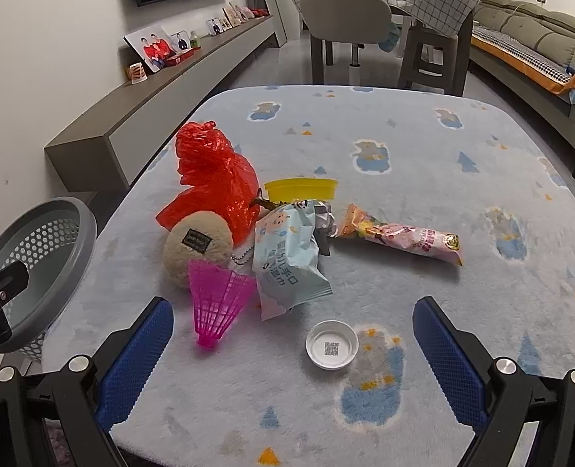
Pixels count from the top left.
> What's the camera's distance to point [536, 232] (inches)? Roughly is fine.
11 in
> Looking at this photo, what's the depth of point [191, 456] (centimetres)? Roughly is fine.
17 cm
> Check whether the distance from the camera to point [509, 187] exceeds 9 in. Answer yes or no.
yes
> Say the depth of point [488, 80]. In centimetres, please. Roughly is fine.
194 cm
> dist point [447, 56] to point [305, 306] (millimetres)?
1617 mm
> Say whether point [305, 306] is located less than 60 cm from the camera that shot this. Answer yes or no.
yes
